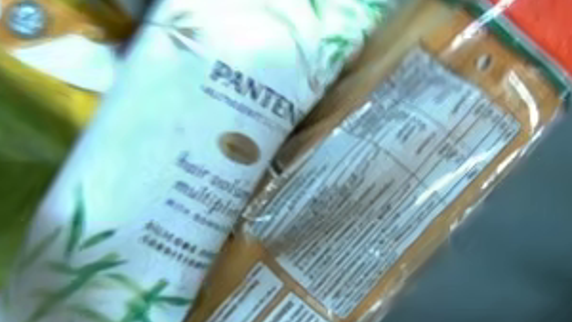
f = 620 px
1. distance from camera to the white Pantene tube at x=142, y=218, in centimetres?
17.5 centimeters.
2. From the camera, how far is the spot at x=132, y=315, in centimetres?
17.3 centimeters.
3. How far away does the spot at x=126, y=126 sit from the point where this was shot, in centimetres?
17.5 centimeters.
